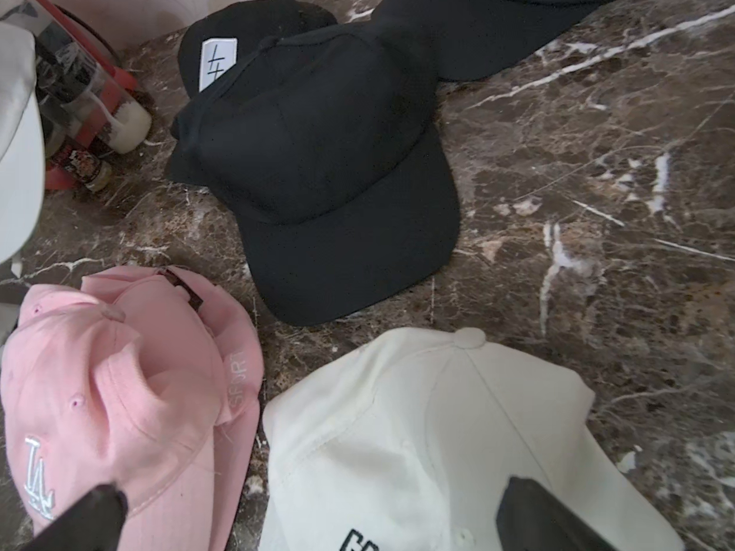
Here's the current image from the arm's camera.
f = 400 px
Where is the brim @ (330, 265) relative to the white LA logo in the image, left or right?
right

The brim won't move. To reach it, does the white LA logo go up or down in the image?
up

